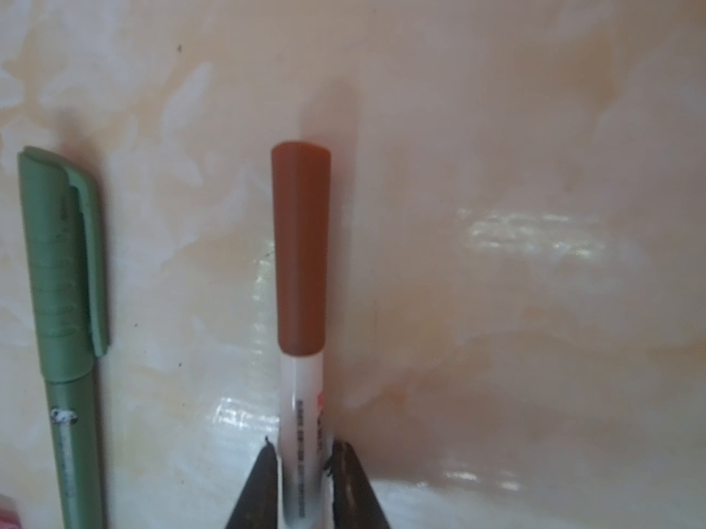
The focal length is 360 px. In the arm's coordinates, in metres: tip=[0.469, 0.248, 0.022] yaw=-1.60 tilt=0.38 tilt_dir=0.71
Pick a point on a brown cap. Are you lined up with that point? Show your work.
Brown cap: at (296, 301)
Going straight down, the gripper lands at: (300, 463)
Error right in the picture ≈ 0.002 m
Error up in the picture ≈ 0.044 m
Picture right, in the arm's axes = (cos(yaw), sin(yaw)) = (cos(-1.60), sin(-1.60)) = (-0.029, -1.000)
Picture up, in the arm's axes = (-sin(yaw), cos(yaw)) = (1.000, -0.029)
Move = error right × picture right + error up × picture up = 0.002 × (-0.029, -1.000) + 0.044 × (1.000, -0.029) = (0.044, -0.003) m
Target = tip + move = (0.469, 0.248) + (0.044, -0.003) = (0.513, 0.245) m
Length of the move = √(0.044² + (-0.003)²) = 0.044 m
Lined up (within 0.02 m)? 0.044 ≥ 0.02, so no
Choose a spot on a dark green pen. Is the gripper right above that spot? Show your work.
Dark green pen: at (58, 187)
Going straight down, the gripper lands at: (300, 463)
Error right in the picture ≈ -0.060 m
Error up in the picture ≈ 0.066 m
Picture right, in the arm's axes = (cos(yaw), sin(yaw)) = (cos(-1.60), sin(-1.60)) = (-0.029, -1.000)
Picture up, in the arm's axes = (-sin(yaw), cos(yaw)) = (1.000, -0.029)
Move = error right × picture right + error up × picture up = -0.060 × (-0.029, -1.000) + 0.066 × (1.000, -0.029) = (0.068, 0.058) m
Target = tip + move = (0.469, 0.248) + (0.068, 0.058) = (0.537, 0.306) m
Length of the move = √(0.068² + 0.058²) = 0.089 m
Lined up (within 0.02 m)? 0.089 ≥ 0.02, so no
